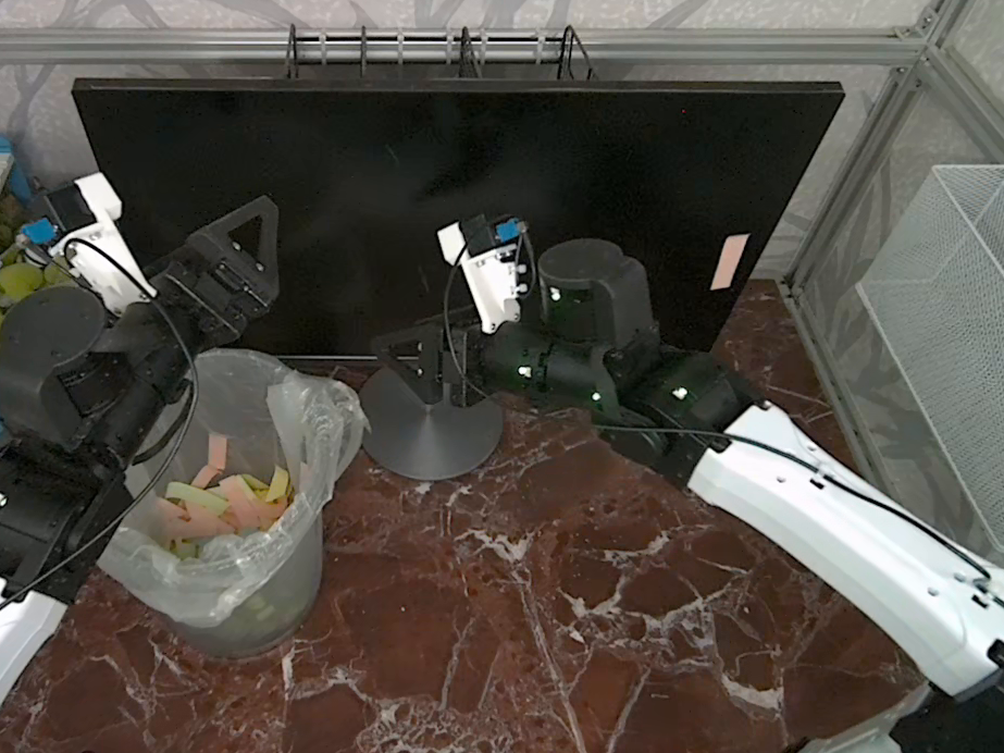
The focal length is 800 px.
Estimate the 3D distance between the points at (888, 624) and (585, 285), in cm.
26.2
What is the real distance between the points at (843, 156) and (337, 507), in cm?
84.7
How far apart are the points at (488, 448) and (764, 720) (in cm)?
41.6
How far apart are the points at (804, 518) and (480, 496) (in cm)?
54.5
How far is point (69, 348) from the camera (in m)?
0.42
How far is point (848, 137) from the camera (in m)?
1.09
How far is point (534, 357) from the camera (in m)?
0.61
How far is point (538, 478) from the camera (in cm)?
101.7
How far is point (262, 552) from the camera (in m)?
0.66
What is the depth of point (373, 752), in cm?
81.1
